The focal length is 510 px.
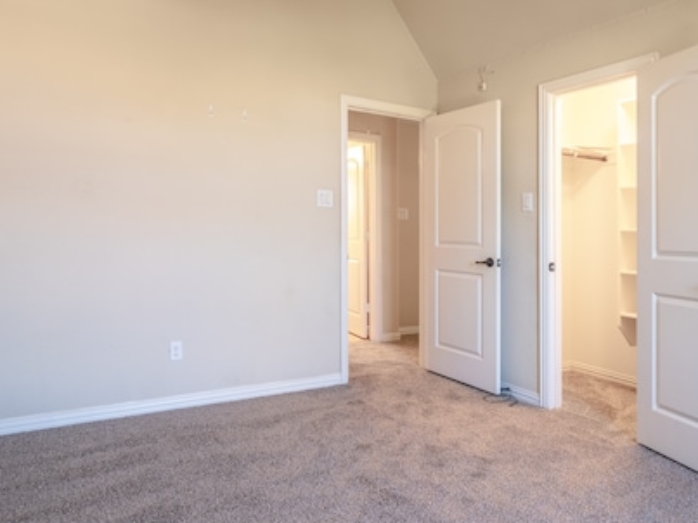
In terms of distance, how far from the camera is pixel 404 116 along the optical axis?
401 centimetres

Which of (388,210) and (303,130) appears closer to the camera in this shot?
(303,130)

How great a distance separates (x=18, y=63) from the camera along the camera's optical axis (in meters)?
2.69

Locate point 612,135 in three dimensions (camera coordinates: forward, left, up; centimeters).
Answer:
(391, -203, 97)

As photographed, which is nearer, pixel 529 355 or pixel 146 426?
pixel 146 426

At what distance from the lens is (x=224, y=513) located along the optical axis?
2030 millimetres

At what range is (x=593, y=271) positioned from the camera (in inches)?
159

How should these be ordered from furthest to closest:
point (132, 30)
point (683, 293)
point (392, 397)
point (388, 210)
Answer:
point (388, 210)
point (392, 397)
point (132, 30)
point (683, 293)

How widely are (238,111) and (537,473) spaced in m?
2.70

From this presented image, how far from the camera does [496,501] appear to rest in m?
2.14

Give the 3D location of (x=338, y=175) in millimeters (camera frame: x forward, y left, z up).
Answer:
(3724, 76, 634)

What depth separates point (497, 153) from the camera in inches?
136

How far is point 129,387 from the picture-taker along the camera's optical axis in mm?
3046

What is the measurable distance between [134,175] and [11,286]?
2.90 ft

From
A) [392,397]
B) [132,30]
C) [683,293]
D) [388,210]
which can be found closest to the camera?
[683,293]

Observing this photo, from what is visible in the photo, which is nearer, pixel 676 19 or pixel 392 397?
pixel 676 19

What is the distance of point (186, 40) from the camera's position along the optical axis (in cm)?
312

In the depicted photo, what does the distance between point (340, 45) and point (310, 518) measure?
308cm

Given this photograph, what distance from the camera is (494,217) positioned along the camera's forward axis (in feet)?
11.5

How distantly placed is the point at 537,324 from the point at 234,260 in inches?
80.4

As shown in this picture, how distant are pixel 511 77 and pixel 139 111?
246 centimetres

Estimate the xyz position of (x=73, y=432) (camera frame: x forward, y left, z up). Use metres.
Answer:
(2.79, 1.50, -0.93)

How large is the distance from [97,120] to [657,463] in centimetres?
347
